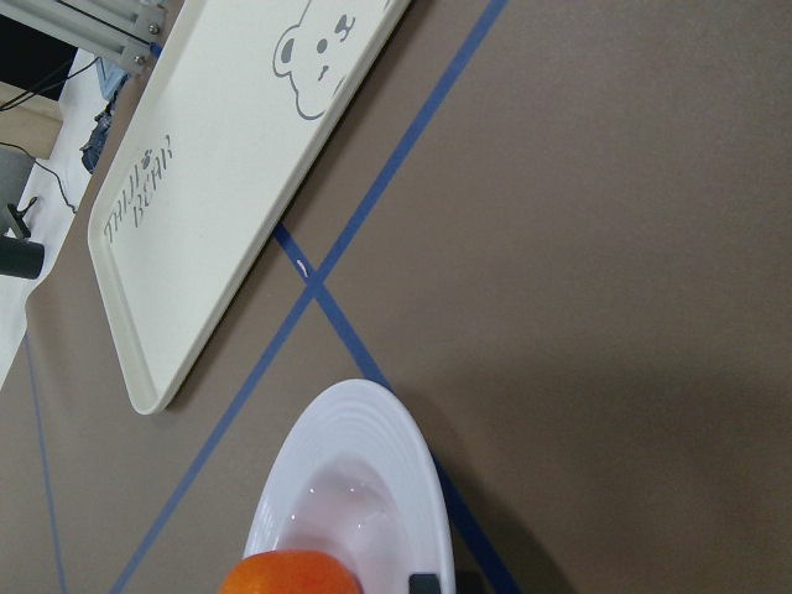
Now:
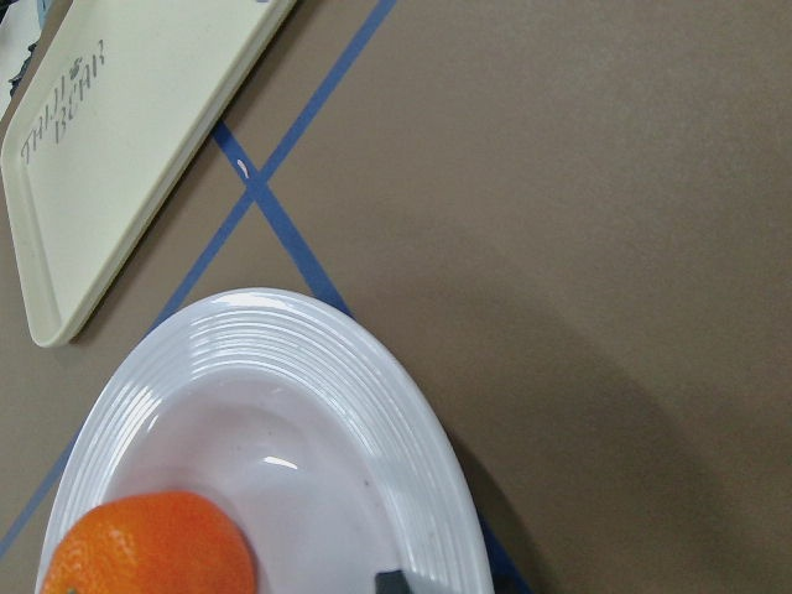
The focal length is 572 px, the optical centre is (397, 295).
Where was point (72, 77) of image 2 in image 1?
[144, 167]
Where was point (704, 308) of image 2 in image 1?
[679, 424]
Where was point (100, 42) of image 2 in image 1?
[167, 137]
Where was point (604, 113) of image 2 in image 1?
[596, 251]
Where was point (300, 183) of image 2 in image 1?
[351, 286]
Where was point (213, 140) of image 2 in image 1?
[274, 239]
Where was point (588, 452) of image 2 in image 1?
[595, 535]
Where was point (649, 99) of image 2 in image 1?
[631, 243]
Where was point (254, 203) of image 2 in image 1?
[313, 300]
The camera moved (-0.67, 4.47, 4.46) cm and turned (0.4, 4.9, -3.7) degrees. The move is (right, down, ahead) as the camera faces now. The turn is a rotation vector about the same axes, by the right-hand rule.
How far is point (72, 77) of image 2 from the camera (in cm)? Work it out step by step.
In image 1: (144, 167)
Lens distortion: small
Corrected for the turn = (144, 167) rotated by (-0.4, -4.9, 3.7) degrees = (93, 148)
Parallax in y = 148 - 77 = 71 px
Pixels from centre = 148 - 295 = -147 px
Depth = (focal length * move down - pixels from centre * move ahead) / parallax = (572 * 4.47 - (-147) * 4.46) / 71 = (2556.84 - (-655.62)) / 71 = 3212.46 / 71 = 45.2 cm
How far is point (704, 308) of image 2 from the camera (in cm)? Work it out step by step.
In image 1: (679, 424)
Lens distortion: small
Corrected for the turn = (679, 424) rotated by (-0.4, -4.9, 3.7) degrees = (612, 439)
Parallax in y = 439 - 308 = 131 px
Pixels from centre = 439 - 295 = 144 px
Depth = (focal length * move down - pixels from centre * move ahead) / parallax = (572 * 4.47 - 144 * 4.46) / 131 = (2556.84 - 642.24) / 131 = 1914.6 / 131 = 14.6 cm
